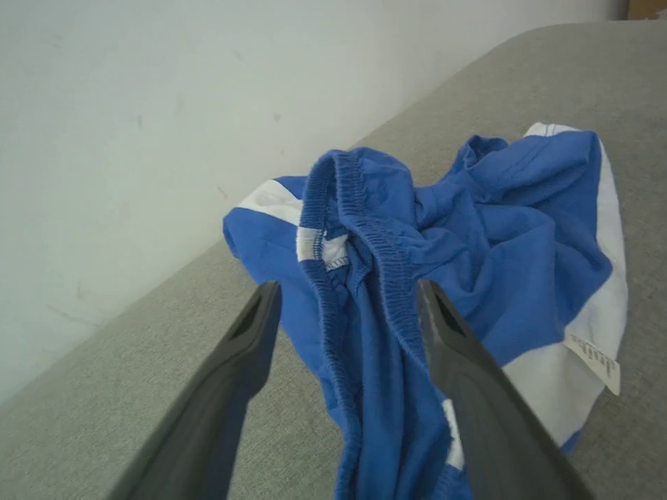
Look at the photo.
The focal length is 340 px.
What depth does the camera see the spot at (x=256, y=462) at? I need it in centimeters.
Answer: 19.4 cm.
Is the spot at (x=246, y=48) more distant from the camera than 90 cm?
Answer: No.
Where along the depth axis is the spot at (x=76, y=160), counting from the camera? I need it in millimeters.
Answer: 371 mm.
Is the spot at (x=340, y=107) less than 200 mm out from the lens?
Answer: No.
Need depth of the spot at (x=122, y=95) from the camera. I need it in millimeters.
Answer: 366 mm.
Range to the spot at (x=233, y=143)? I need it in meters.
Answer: 0.445 m.
